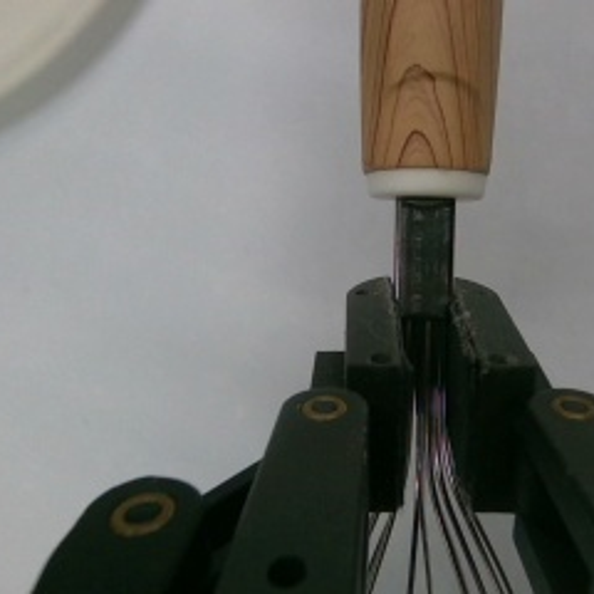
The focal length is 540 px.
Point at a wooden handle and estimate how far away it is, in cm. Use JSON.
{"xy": [429, 38], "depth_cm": 8.1}
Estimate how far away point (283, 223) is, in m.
0.158
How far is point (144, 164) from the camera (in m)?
0.171
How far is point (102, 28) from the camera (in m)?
0.177
